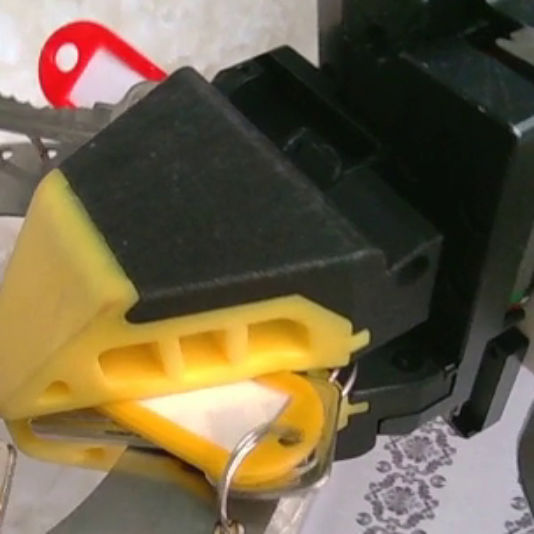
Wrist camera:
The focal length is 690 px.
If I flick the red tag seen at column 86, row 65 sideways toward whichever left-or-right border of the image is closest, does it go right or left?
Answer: left
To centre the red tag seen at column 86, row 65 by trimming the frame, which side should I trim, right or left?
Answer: right
